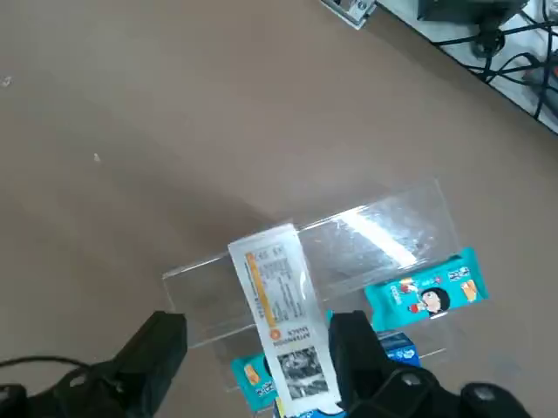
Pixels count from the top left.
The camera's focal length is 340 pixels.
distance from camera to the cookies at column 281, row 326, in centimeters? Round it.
17 centimeters
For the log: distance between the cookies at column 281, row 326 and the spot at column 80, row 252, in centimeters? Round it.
43 centimeters
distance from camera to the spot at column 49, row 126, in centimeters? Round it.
49 centimeters
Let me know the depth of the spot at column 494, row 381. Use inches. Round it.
19 inches
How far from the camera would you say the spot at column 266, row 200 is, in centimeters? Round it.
48 centimeters
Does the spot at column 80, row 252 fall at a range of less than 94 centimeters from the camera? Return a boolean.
True
